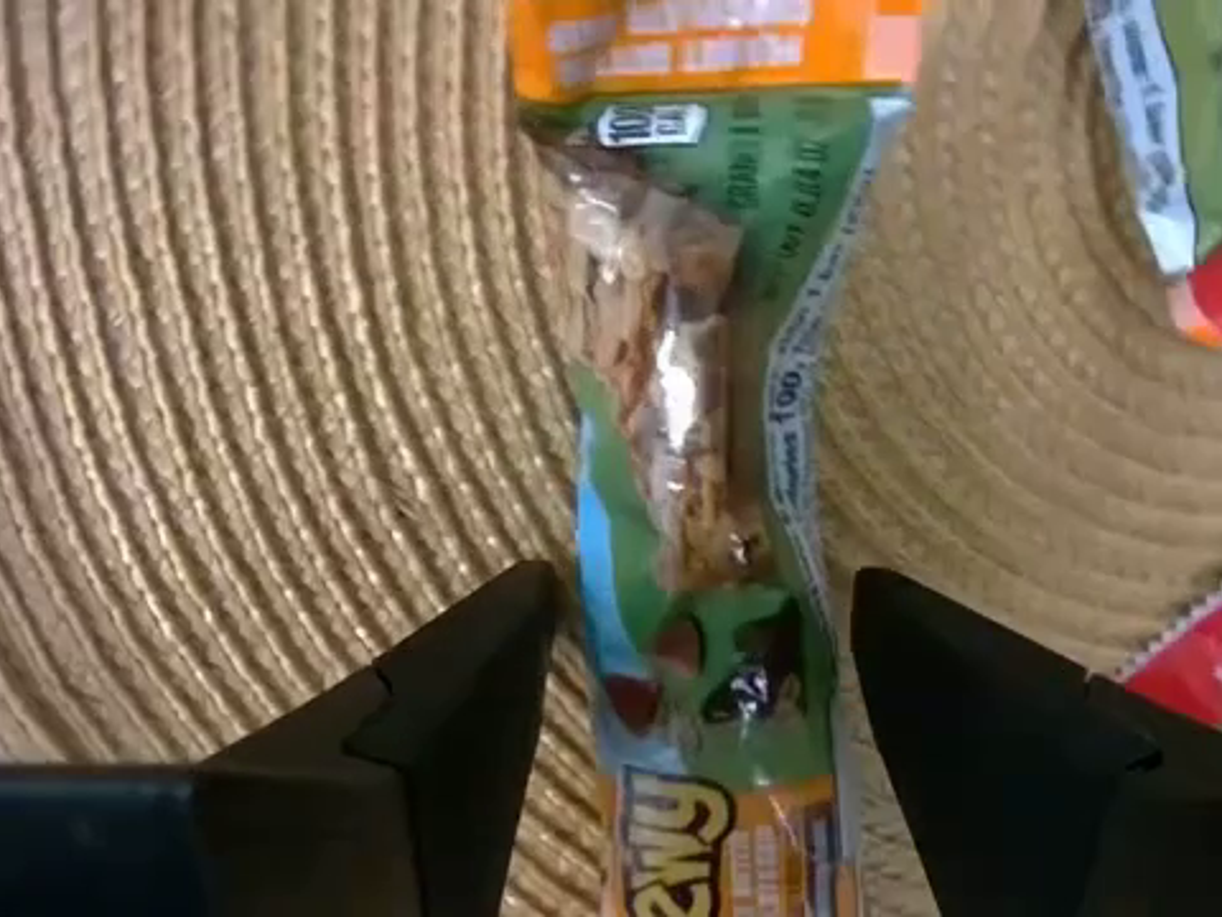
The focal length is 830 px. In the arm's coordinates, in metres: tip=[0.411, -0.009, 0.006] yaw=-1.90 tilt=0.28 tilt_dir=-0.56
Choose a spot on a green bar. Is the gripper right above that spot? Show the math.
Green bar: at (701, 485)
Spot straight below the gripper: (718, 609)
Error right in the picture: about -0.005 m
Error up in the picture: about 0.018 m
Picture right, in the arm's axes = (cos(yaw), sin(yaw)) = (cos(-1.90), sin(-1.90)) = (-0.323, -0.946)
Picture up, in the arm's axes = (-sin(yaw), cos(yaw)) = (0.946, -0.323)
Move = error right * picture right + error up * picture up = -0.005 * (-0.323, -0.946) + 0.018 * (0.946, -0.323) = (0.019, -0.001) m
New position = tip + move = (0.411, -0.009) + (0.019, -0.001) = (0.430, -0.010) m
Length of the move = sqrt(0.019^2 + (-0.001)^2) = 0.019 m
Lined up (within 0.02 m)? 0.019 < 0.02, so yes
